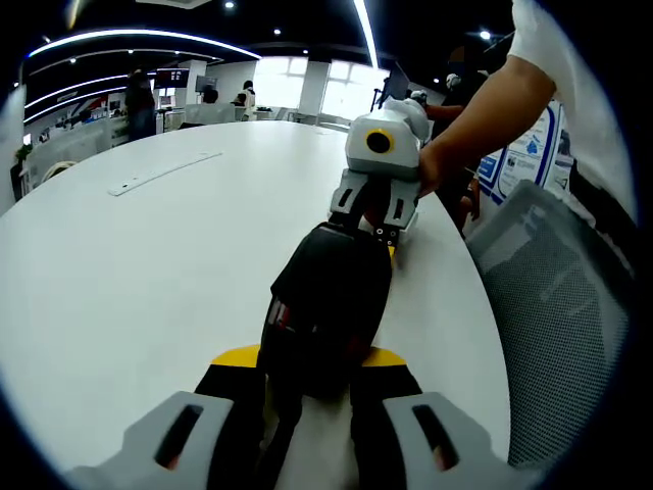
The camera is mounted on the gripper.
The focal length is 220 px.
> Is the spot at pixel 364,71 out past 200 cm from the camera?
Yes
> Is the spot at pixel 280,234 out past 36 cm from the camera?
No
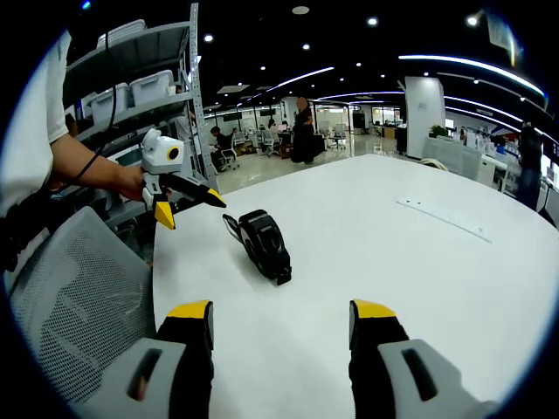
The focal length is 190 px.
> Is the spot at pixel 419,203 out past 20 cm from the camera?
Yes
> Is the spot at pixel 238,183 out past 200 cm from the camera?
Yes
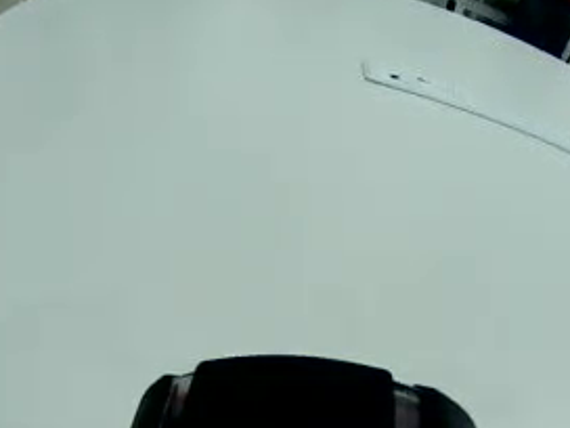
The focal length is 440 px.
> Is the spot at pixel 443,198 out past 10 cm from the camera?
Yes
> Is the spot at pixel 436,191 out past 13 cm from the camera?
Yes
